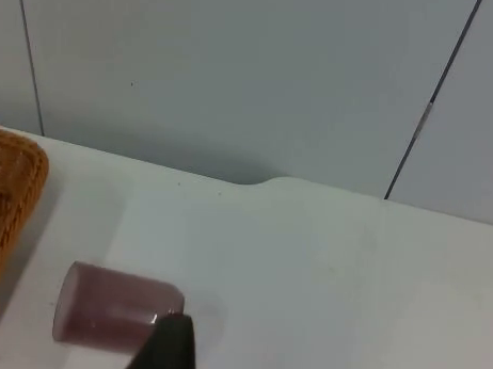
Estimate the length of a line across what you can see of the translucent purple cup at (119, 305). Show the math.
Physical span ≈ 6.3 cm
Edge pixels: (110, 349), (127, 274)
Apparent span = sqrt((127 - 110)^2 + (349 - 274)^2) = 77 px
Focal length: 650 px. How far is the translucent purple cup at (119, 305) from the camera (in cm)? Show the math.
Depth = focal length * physical span / apparent span = 650 * 6.3 / 77 = 53.2 cm
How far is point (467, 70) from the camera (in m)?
0.563
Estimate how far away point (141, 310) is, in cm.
53.2
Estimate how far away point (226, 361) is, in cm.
57.1
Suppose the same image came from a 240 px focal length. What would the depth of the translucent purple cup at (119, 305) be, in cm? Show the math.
Depth = focal length * physical span / apparent span = 240 * 6.3 / 77 = 19.6 cm
